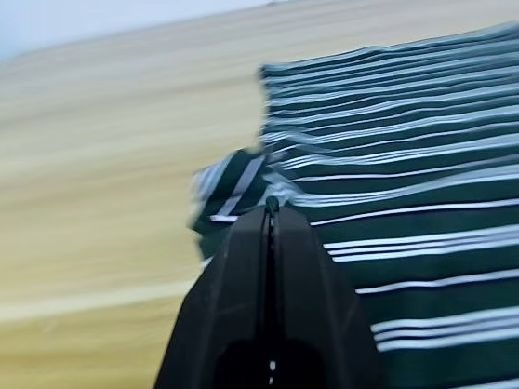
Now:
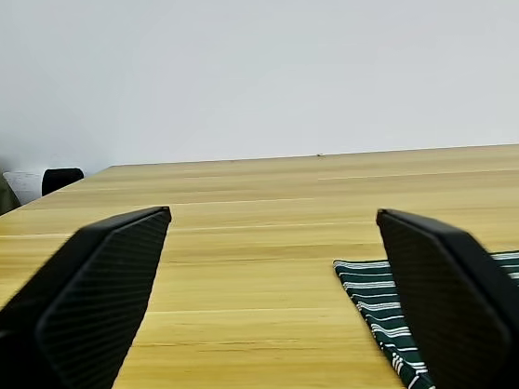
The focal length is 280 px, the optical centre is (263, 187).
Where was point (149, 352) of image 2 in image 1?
[7, 193]
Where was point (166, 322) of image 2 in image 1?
[34, 167]
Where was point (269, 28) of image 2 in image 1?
out of view
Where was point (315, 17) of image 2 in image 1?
out of view
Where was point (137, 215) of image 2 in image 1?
on the gripper
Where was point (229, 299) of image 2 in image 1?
[113, 137]
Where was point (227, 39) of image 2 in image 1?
out of view
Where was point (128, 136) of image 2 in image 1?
[23, 9]
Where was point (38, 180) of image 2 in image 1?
out of view
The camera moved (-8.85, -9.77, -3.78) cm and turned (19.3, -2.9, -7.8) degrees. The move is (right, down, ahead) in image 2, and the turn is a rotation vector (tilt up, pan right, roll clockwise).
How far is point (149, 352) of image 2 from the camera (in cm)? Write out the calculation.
Match in image 1: (7, 193)
Lens distortion: small
With the camera's turn undone = (7, 193) rotated by (-19.3, 2.9, 7.8) degrees = (17, 254)
Shift in x = 17 - 149 = -132 px
Pixels from centre = 17 - 263 = -246 px
Depth = (focal length × move right - pixels from centre × move ahead) / shift = (280 × (-8.85) - (-246) × (-3.78)) / (-132) = (-2478 - 929.88) / (-132) = -3407.88 / (-132) = 25.8 cm
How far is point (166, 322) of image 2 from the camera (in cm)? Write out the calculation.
Match in image 1: (34, 167)
Lens distortion: small
With the camera's turn undone = (34, 167) rotated by (-19.3, 2.9, 7.8) degrees = (52, 232)
Shift in x = 52 - 166 = -114 px
Pixels from centre = 52 - 263 = -211 px
Depth = (focal length × move right - pixels from centre × move ahead) / shift = (280 × (-8.85) - (-211) × (-3.78)) / (-114) = (-2478 - 797.58) / (-114) = -3275.58 / (-114) = 28.7 cm
